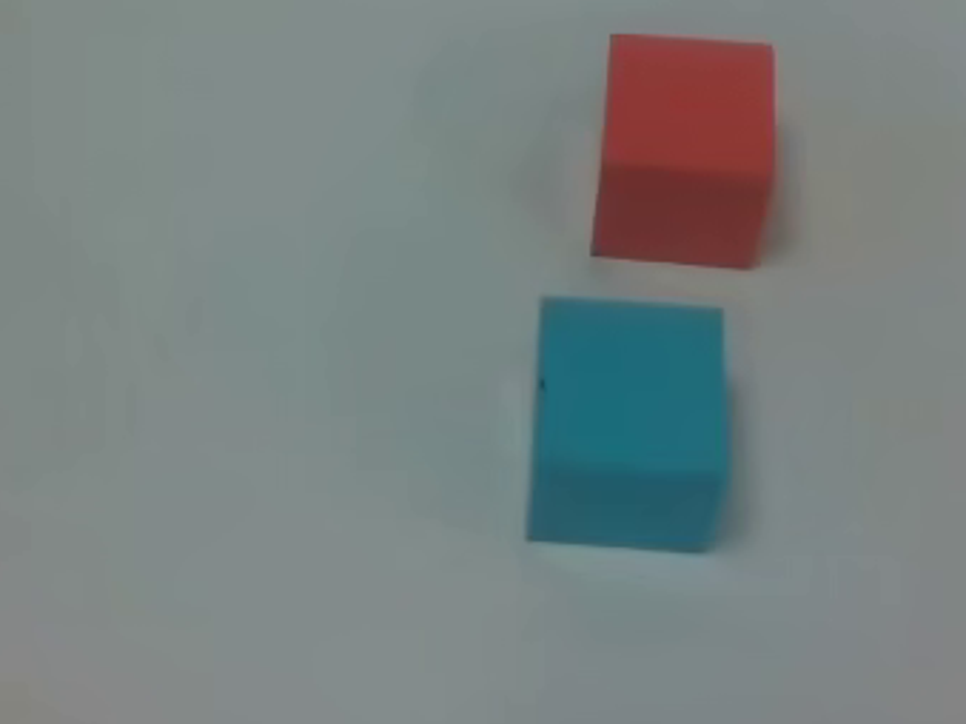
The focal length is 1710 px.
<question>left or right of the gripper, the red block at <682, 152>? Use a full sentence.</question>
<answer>In this image, the red block at <682, 152> sits on the gripper's right.</answer>
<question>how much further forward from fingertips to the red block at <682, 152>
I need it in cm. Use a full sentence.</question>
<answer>Along the gripper's pointing direction, the red block at <682, 152> lies ahead of the fingertips by 25.9 cm.</answer>
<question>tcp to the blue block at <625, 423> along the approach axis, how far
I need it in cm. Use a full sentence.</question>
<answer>Only counting the approach direction, the blue block at <625, 423> is forward of the fingertip plane by 20.4 cm.</answer>
